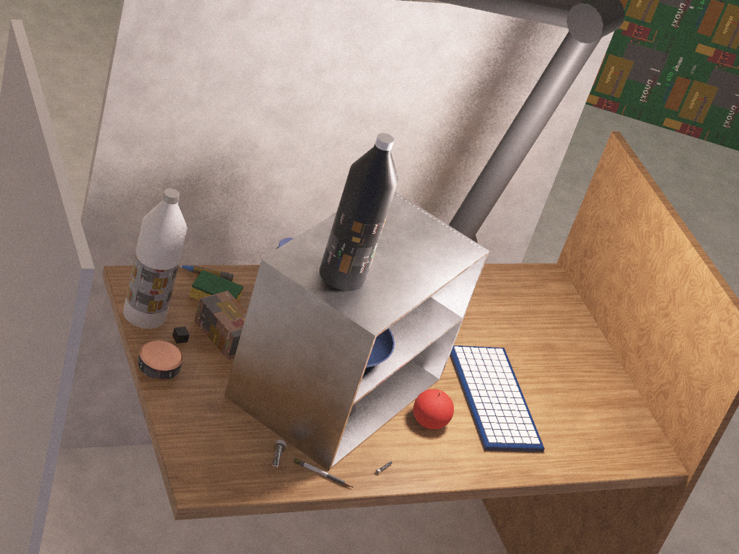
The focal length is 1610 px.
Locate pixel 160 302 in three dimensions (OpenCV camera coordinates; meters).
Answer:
(-0.417, 0.051, 3.217)

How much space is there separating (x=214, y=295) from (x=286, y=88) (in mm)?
483

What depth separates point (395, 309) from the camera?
293.3 centimetres

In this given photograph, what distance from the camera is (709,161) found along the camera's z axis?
5.851 m

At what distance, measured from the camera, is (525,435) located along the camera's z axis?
3.267 metres

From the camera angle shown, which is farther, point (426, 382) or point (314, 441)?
point (426, 382)

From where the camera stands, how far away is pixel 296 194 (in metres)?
3.637

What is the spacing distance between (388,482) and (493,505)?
42.93 inches

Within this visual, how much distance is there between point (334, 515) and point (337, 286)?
1.214 meters

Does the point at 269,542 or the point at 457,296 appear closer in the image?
the point at 457,296

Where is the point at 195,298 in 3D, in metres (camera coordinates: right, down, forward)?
(-0.361, 0.044, 3.356)

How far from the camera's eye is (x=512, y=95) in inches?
143.48

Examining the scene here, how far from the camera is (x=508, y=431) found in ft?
10.708

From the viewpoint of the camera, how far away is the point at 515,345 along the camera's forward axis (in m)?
3.514

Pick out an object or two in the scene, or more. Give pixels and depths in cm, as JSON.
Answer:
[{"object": "block", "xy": [180, 335], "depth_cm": 322.9}, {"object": "bottle", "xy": [156, 263], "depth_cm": 314.7}]

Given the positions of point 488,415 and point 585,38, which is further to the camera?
point 488,415

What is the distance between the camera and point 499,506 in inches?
161.16

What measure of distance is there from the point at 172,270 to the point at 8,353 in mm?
377
